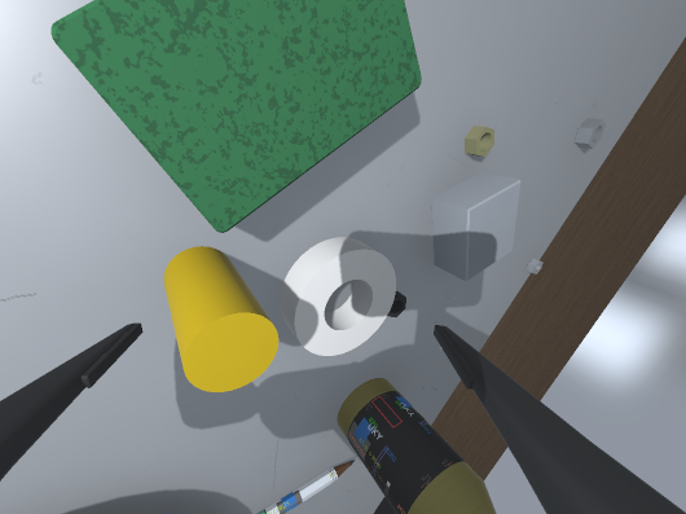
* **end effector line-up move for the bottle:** Right by 76 mm and down by 119 mm
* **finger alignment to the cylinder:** Left by 19 mm and up by 16 mm
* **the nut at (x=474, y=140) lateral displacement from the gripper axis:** Right by 104 mm
